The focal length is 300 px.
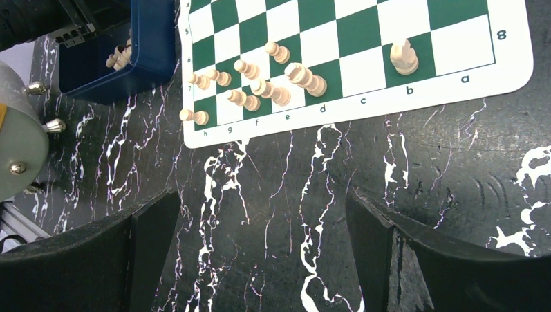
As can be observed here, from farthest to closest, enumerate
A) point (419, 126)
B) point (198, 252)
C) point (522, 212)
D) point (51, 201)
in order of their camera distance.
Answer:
1. point (51, 201)
2. point (198, 252)
3. point (419, 126)
4. point (522, 212)

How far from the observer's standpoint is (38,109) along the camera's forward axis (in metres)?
0.611

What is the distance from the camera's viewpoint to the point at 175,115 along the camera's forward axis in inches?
15.09

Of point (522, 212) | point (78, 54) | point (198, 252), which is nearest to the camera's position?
point (522, 212)

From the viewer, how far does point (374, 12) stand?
255 millimetres

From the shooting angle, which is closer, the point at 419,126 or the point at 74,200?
the point at 419,126

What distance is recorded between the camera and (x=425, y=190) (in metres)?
0.227

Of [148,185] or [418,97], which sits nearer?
[418,97]

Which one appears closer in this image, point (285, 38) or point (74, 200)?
point (285, 38)

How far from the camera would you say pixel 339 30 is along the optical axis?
0.890 feet

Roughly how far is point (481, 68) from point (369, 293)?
188mm

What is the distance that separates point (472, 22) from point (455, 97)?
0.055 m

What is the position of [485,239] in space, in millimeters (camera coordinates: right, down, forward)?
(146, 58, 205)

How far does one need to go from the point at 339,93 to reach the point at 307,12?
8.9 centimetres

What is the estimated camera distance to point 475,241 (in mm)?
208

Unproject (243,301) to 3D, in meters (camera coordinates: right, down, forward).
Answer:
(-0.034, 0.153, 0.310)

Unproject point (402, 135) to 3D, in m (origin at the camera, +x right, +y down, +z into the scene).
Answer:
(0.101, -0.016, 0.238)

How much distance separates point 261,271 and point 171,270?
0.457 ft

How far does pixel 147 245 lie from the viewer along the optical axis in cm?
11.4

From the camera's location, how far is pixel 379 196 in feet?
0.802

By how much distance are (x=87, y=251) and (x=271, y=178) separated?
8.99 inches

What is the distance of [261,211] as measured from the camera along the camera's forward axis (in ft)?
1.001

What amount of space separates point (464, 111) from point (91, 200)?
52.1cm
